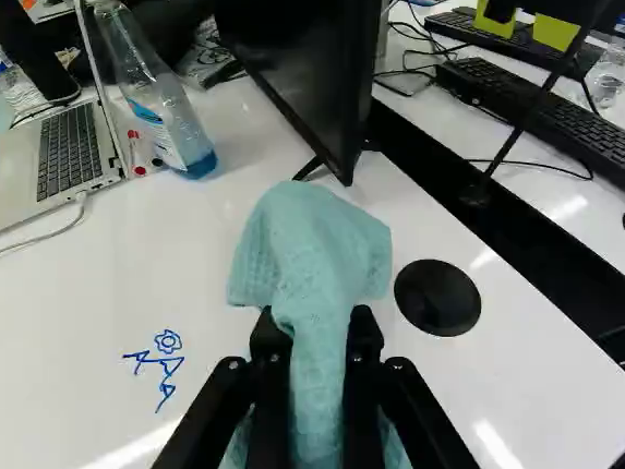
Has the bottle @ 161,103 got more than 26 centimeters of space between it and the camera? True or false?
True.
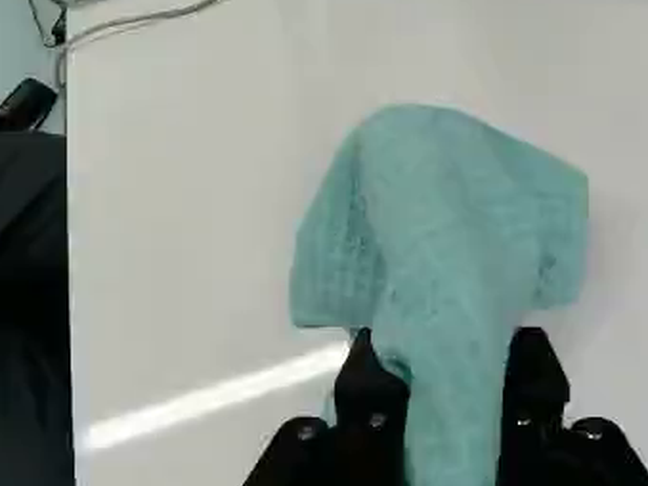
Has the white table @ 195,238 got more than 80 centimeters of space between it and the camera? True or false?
False.
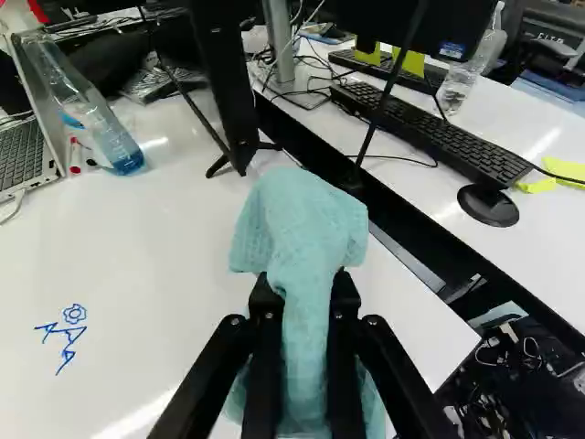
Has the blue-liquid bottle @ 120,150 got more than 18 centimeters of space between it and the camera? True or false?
True.
